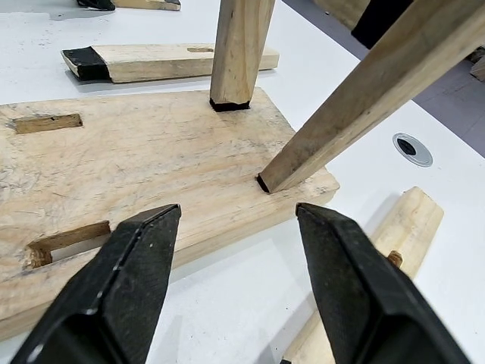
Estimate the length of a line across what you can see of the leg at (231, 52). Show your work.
Actual span: about 3.7 cm
Edges: (214, 50), (261, 57)
Span in pixels = sqrt((261 - 214)^2 + (57 - 50)^2) = 48 px
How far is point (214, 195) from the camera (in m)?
0.156
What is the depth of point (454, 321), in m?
0.178
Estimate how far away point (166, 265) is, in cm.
8.7
